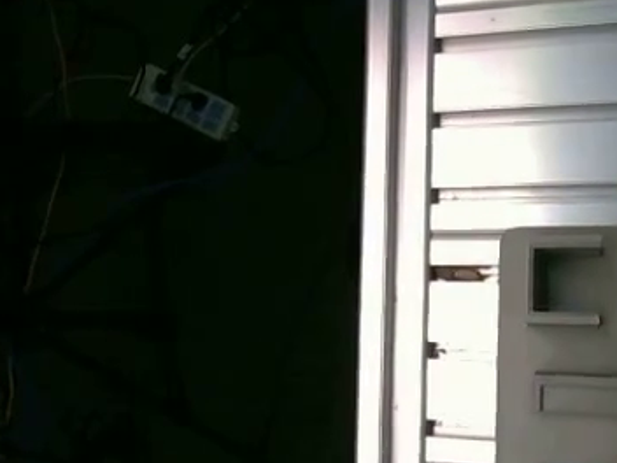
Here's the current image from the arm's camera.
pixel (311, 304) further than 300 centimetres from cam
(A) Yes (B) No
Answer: (B)
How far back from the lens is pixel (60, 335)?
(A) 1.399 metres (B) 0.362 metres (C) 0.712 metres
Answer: (A)
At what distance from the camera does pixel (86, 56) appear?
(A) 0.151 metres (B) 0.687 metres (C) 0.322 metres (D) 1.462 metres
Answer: (D)
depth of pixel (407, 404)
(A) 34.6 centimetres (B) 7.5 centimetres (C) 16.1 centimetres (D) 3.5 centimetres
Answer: (A)
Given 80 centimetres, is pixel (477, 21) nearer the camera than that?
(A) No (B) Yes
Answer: (B)
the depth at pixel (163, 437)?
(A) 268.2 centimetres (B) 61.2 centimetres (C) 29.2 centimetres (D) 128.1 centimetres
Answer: (D)
